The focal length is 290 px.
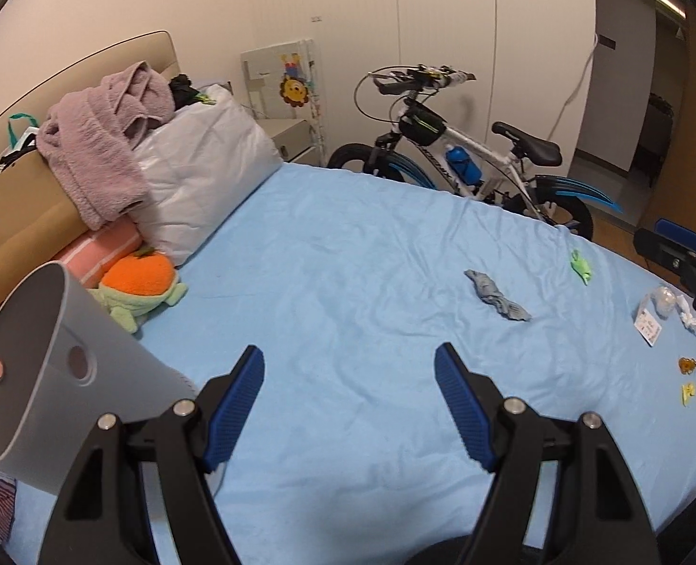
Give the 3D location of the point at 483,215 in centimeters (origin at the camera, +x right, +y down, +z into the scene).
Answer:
(31.2, -15.3, 60.8)

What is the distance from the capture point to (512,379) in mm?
361

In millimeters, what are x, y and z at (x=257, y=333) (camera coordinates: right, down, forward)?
(-148, 84, 457)

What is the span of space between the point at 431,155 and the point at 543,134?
526mm

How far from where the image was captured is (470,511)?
0.818 feet

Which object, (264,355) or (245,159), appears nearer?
(264,355)

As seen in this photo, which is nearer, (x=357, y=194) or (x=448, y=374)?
(x=448, y=374)

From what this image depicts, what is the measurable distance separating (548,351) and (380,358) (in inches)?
10.79

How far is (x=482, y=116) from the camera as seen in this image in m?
0.958

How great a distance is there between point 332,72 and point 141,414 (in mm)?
1437

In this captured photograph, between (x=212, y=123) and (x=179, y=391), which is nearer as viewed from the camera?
(x=179, y=391)

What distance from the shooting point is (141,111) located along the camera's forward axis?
0.408 meters

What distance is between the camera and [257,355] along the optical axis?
0.365 feet

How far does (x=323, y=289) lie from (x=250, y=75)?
4.451 ft

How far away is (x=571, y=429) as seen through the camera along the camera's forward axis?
64 millimetres

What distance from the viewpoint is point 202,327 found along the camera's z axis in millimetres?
470

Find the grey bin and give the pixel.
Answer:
(58,374)

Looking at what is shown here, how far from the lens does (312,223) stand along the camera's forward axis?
63.5 centimetres
